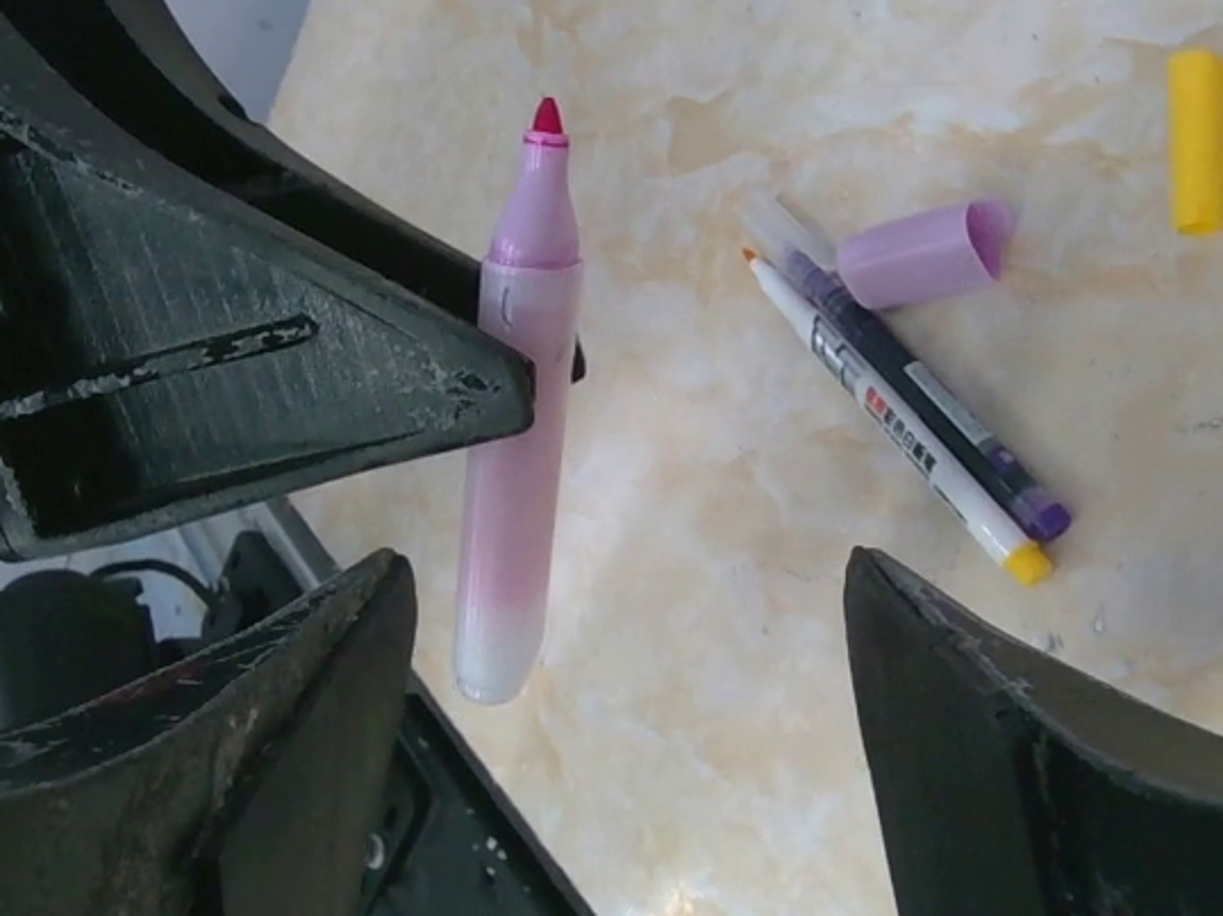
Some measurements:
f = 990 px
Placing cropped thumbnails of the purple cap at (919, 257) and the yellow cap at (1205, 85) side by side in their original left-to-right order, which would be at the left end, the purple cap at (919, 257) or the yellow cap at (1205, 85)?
the purple cap
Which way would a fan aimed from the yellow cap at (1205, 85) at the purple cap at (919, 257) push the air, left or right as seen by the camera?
left
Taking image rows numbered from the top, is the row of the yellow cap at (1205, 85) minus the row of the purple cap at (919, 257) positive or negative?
negative
